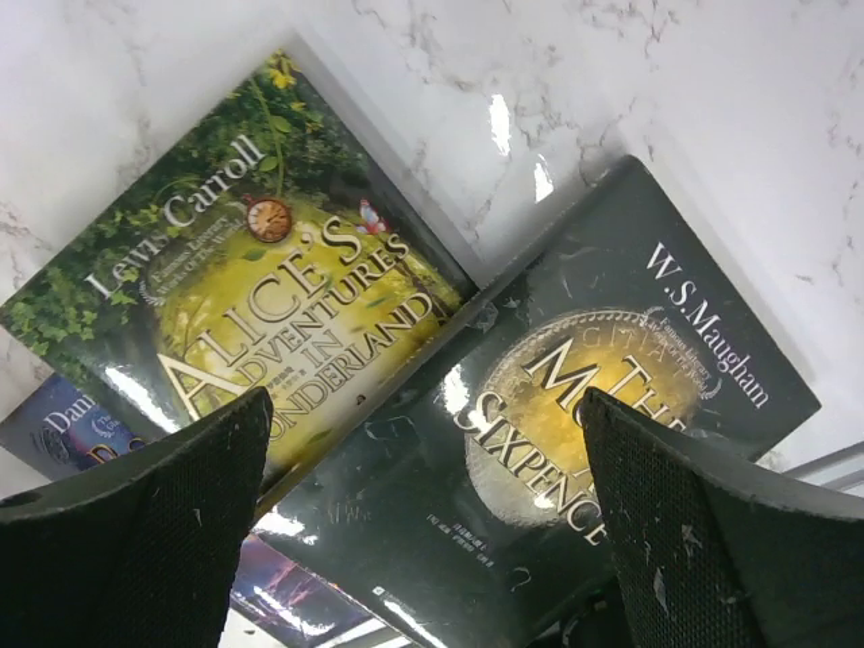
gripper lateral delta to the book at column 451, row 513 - Right 12 mm
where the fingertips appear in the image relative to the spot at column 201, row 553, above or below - Above
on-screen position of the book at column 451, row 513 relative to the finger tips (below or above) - Below
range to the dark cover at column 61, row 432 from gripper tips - 205 mm
